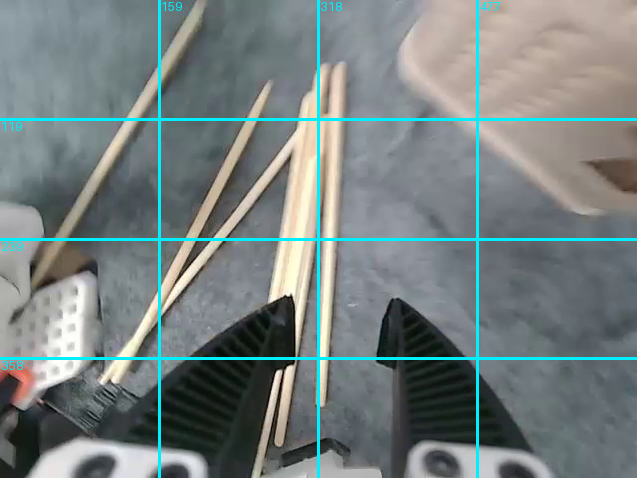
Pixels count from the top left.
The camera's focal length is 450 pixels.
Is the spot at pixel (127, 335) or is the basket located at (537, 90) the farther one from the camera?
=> spot at pixel (127, 335)
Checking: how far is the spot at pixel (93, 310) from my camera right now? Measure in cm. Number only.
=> 25.4
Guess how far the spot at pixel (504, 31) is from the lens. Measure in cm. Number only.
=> 15.5
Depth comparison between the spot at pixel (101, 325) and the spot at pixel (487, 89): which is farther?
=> spot at pixel (101, 325)
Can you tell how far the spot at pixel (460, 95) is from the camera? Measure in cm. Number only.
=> 22.1
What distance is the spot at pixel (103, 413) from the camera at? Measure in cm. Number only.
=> 26.4
